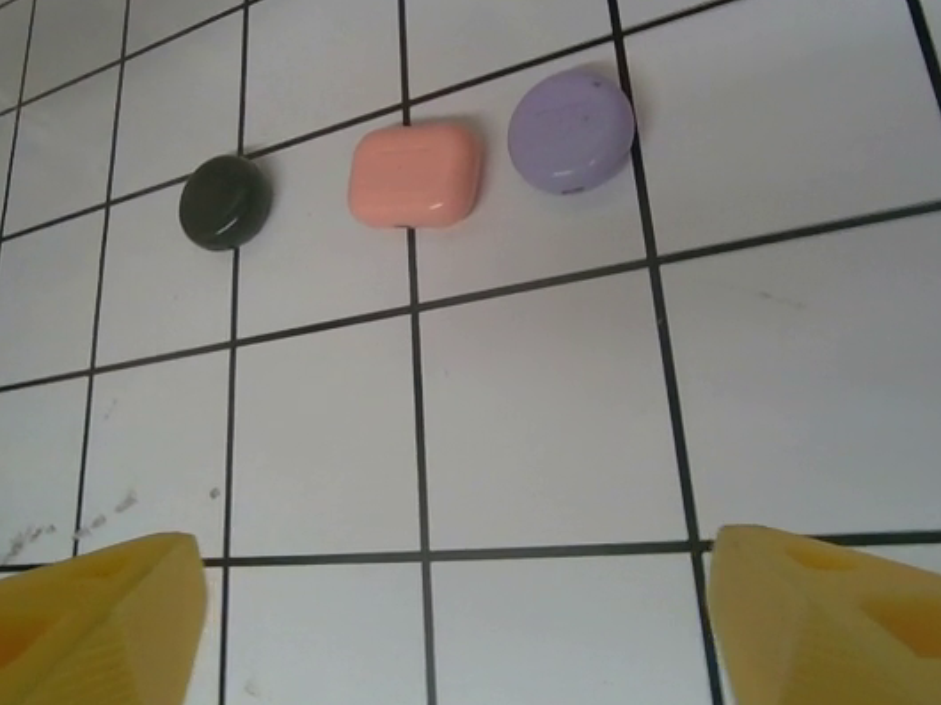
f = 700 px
After a vertical flip of this frame, where would the round black case located at <224, 203> appear: right or left?
left
To group a napkin with the round black case located at <224, 203>, which side of the photo, left or right, should it be placed on?
left
